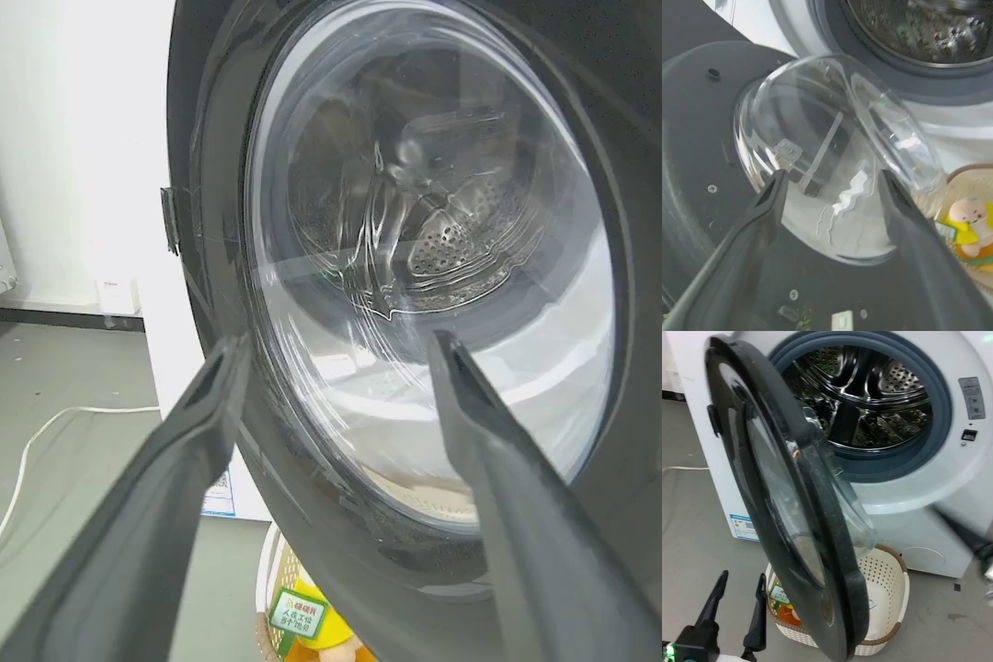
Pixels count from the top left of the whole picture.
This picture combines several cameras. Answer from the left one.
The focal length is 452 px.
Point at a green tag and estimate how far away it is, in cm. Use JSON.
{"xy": [298, 614], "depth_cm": 42.9}
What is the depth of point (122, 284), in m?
1.094
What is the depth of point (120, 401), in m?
0.918
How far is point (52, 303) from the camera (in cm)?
114.5
